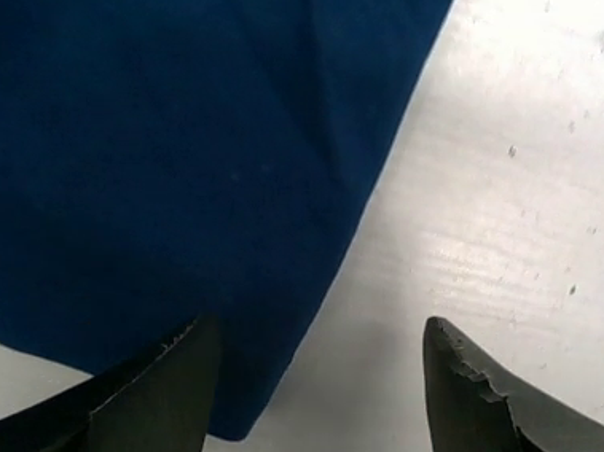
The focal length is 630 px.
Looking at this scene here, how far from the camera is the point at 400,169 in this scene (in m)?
0.16

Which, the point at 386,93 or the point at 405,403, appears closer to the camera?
the point at 386,93

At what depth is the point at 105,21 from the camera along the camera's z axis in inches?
5.76

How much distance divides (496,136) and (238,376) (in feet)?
0.31

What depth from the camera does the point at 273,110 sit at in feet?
0.50

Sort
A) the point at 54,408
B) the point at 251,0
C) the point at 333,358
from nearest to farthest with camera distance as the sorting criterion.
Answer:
1. the point at 54,408
2. the point at 251,0
3. the point at 333,358

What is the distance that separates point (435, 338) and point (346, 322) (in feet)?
0.13

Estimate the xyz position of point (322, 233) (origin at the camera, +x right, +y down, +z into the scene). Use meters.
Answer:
(0.005, 0.002, 0.160)

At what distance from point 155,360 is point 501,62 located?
0.11 meters

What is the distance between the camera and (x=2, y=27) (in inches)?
5.69

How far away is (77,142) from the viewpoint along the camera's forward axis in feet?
0.51

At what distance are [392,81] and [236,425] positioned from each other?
103 millimetres

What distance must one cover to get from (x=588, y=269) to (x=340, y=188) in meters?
0.07

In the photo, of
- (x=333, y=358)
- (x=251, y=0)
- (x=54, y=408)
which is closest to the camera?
(x=54, y=408)

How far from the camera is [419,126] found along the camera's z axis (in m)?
0.16

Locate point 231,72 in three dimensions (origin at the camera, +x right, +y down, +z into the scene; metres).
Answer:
(-0.016, -0.036, 0.150)

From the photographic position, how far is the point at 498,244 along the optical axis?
0.538 feet

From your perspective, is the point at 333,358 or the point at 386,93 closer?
the point at 386,93

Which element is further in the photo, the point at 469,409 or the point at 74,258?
the point at 74,258

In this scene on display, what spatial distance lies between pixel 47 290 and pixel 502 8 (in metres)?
0.13

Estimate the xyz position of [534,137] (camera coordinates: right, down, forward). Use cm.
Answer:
(5.9, -2.3, 15.7)

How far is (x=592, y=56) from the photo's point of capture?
0.498 ft

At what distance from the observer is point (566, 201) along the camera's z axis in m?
0.16
